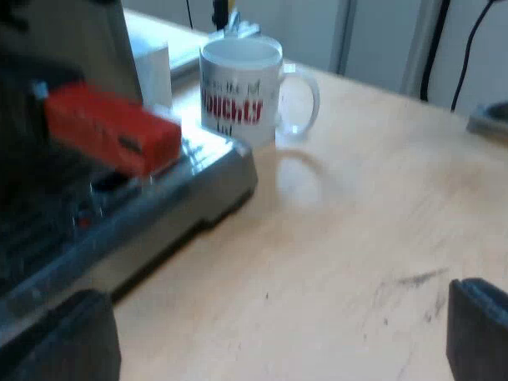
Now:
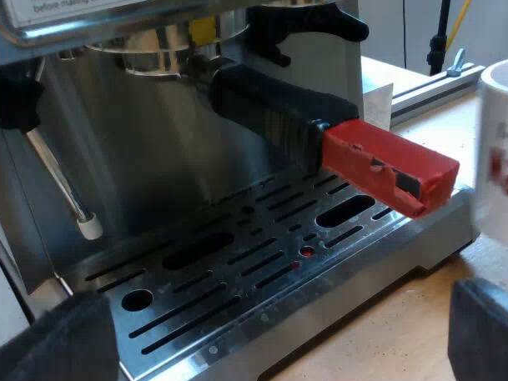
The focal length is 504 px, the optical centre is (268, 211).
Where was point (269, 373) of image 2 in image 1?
hidden
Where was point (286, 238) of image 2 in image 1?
[59, 210]
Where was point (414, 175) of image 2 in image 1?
[135, 138]
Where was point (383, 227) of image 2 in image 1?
[162, 188]
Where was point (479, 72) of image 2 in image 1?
[253, 31]
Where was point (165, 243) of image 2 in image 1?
out of view
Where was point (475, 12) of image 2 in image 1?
out of view
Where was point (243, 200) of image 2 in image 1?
[7, 174]
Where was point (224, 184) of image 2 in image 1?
out of view
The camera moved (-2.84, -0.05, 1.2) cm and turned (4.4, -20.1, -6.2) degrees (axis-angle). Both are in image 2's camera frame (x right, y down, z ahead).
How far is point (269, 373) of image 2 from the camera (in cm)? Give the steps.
Match in image 1: hidden, so can't triangulate
Estimated depth ~ 33.4 cm
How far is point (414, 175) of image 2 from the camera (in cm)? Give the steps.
Match in image 1: (135, 138)
Lens distortion: small
Corrected for the turn = (135, 138) rotated by (-4.4, 20.1, 6.2) degrees = (321, 175)
Disparity in x = 321 - 414 = -93 px
Pixels from centre = 321 - 268 = 53 px
Depth = (focal length * move right - pixels from centre * move ahead) / disparity = (504 * (-2.84) - 53 * 1.2) / (-93) = (-1431.36 - 63.6) / (-93) = -1494.96 / (-93) = 16.1 cm
